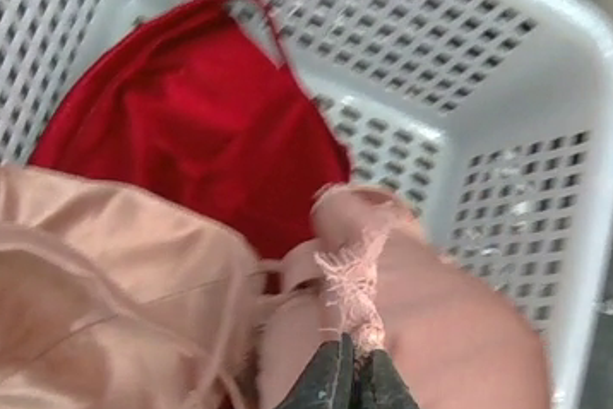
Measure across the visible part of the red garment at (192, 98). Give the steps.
Real span ≈ 12.3 cm
Opposite edges: (98, 60), (350, 161)
Span in the image = √((350 - 98)² + (161 - 60)²) = 271 px
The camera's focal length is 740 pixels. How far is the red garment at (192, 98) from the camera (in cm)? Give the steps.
Distance = focal length · real span / span in the image = 740 · 12.3 / 271 = 33.6 cm
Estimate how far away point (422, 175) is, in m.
0.400
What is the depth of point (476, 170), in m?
0.390
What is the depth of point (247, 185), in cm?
34.4
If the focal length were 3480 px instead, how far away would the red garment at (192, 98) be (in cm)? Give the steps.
Distance = focal length · real span / span in the image = 3480 · 12.3 / 271 = 157.9 cm
